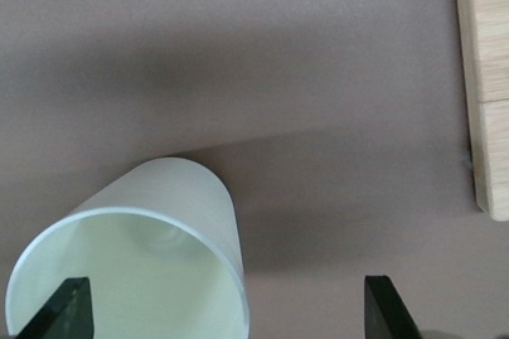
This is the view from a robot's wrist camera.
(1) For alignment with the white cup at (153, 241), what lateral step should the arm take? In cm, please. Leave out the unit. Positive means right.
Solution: -3.9
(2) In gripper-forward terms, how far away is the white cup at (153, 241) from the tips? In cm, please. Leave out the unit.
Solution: 6.9
